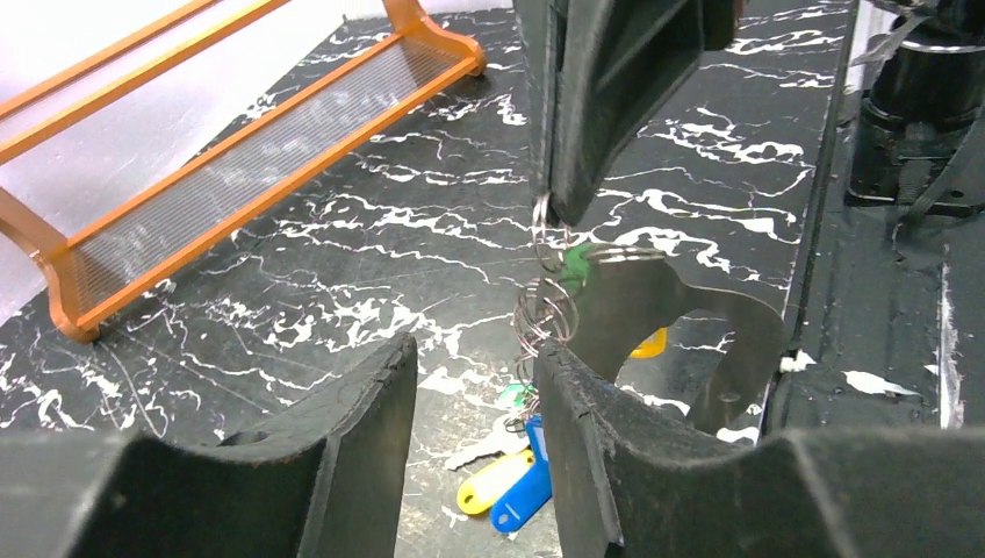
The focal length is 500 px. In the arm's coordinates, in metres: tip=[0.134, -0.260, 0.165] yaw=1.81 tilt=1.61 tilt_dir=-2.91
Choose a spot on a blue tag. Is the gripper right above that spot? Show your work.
Blue tag: at (518, 505)
Spot straight below the gripper: (556, 508)
Offset right in the image ≈ -0.019 m
Offset up in the image ≈ 0.003 m
Image right, in the arm's axes = (cos(yaw), sin(yaw)) = (cos(1.81), sin(1.81)) = (-0.237, 0.972)
Image up, in the arm's axes = (-sin(yaw), cos(yaw)) = (-0.972, -0.237)
Move = offset right × image right + offset up × image up = -0.019 × (-0.237, 0.972) + 0.003 × (-0.972, -0.237) = (0.002, -0.019) m
Goal = tip + move = (0.134, -0.260) + (0.002, -0.019) = (0.136, -0.279) m
Distance to move = √(0.002² + (-0.019)²) = 0.019 m
Lined up (within 0.02 m)? 0.019 < 0.02, so yes
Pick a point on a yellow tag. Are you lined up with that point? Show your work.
Yellow tag: at (487, 485)
Spot straight below the gripper: (556, 508)
Offset right in the image ≈ -0.036 m
Offset up in the image ≈ 0.015 m
Image right, in the arm's axes = (cos(yaw), sin(yaw)) = (cos(1.81), sin(1.81)) = (-0.237, 0.972)
Image up, in the arm's axes = (-sin(yaw), cos(yaw)) = (-0.972, -0.237)
Move = offset right × image right + offset up × image up = -0.036 × (-0.237, 0.972) + 0.015 × (-0.972, -0.237) = (-0.006, -0.039) m
Goal = tip + move = (0.134, -0.260) + (-0.006, -0.039) = (0.128, -0.299) m
Distance to move = √((-0.006)² + (-0.039)²) = 0.039 m
Lined up (within 0.02 m)? 0.039 ≥ 0.02, so no
